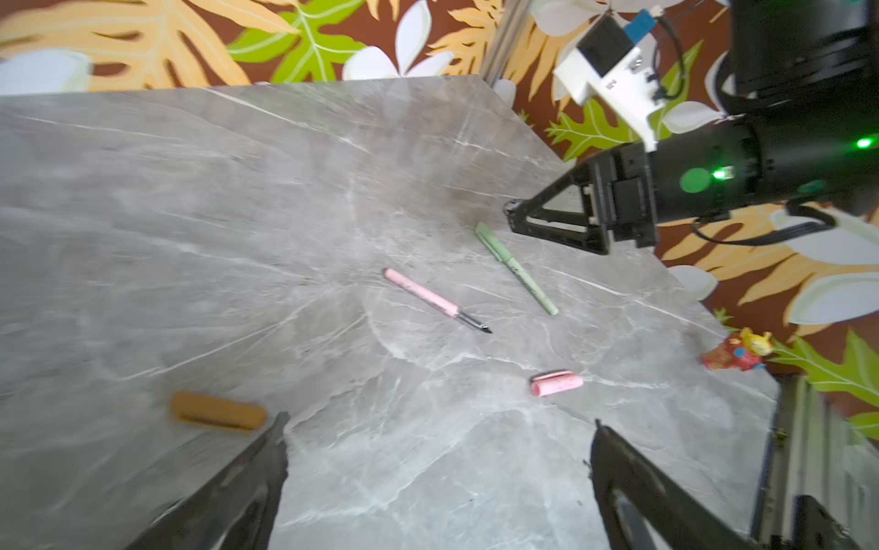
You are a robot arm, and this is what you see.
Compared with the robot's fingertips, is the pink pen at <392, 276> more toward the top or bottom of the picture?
Top
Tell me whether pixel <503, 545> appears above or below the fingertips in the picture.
Below
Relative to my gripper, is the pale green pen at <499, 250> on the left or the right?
right
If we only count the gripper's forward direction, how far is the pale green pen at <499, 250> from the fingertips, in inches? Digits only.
11.3
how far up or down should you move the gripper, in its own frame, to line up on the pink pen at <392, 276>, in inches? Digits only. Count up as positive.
-2.1
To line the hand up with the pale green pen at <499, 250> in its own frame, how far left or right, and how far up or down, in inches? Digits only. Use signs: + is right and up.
[3.1, -2.4]
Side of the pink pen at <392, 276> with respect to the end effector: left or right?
left
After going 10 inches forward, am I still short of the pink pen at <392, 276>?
No
